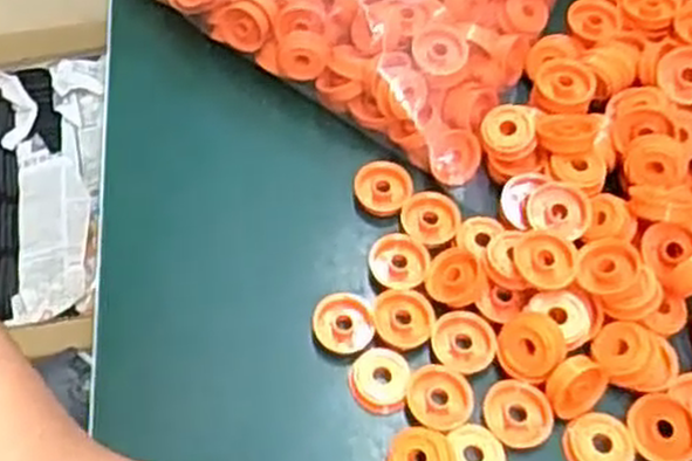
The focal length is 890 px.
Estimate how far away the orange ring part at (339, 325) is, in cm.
38.3
